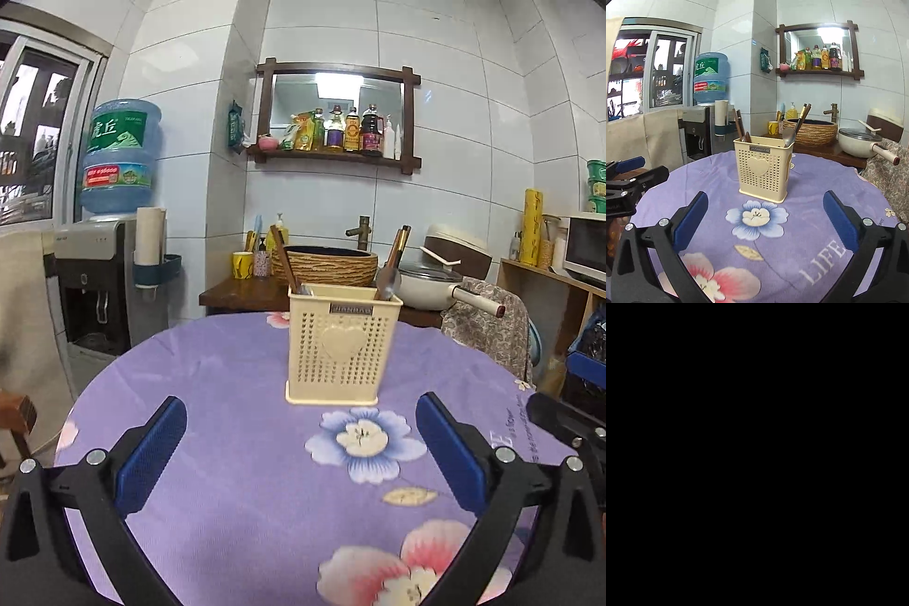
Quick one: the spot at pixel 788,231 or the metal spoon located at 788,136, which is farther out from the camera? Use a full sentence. Given the metal spoon located at 788,136 and the spot at pixel 788,231, the farther one from the lens is the metal spoon located at 788,136.
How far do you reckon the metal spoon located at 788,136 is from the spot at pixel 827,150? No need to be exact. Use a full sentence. The metal spoon located at 788,136 and the spot at pixel 827,150 are 21 inches apart.
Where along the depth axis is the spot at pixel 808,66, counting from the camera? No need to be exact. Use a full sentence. In camera coordinates, the spot at pixel 808,66 has a depth of 38 inches.
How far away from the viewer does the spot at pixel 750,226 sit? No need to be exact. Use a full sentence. Looking through the camera, the spot at pixel 750,226 is about 11 inches away.
